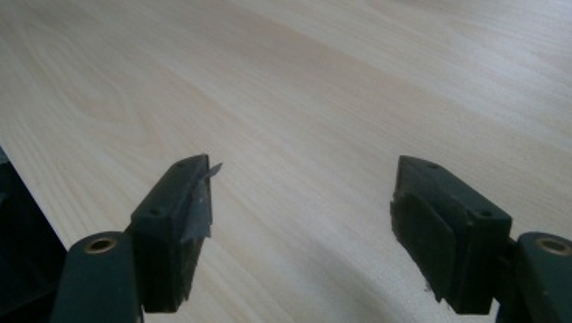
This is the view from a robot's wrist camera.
If you measured from the camera, would point column 109, row 168 or point column 271, row 58 be closer? Point column 109, row 168 is nearer the lens.
What distance separates point column 271, row 58 from point column 125, row 107, in cm? approx 9.9 centimetres
Looking at this photo, what's the depth of point column 459, row 283, in cm? Estimated at 7.3 centimetres.
Who's farther from the camera here, point column 532, row 148 or point column 209, row 0? That would be point column 209, row 0.
the camera and point column 362, row 176 more than 7.4 centimetres apart? True or false? True
Quick one: depth of point column 125, row 107, in cm? Roughly 20.9 centimetres from the viewpoint.
What's the 3D distance point column 362, row 176 to point column 209, row 0, in cm? ~20.1 centimetres
